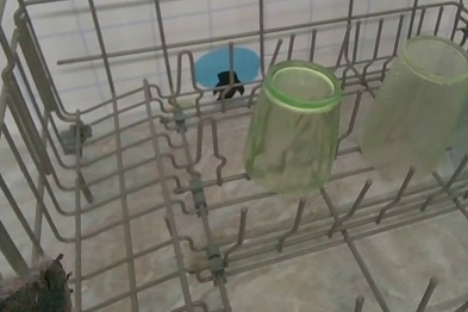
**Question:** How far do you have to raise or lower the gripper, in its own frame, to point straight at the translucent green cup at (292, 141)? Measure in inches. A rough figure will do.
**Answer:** 4 in down

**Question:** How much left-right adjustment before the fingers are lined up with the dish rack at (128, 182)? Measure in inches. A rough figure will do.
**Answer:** 6 in left

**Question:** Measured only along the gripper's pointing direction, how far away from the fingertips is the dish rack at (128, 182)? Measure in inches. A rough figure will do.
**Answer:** 13 in

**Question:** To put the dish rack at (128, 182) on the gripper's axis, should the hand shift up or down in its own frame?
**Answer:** down

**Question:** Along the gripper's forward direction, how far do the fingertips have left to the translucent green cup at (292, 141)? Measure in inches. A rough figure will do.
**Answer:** 10 in

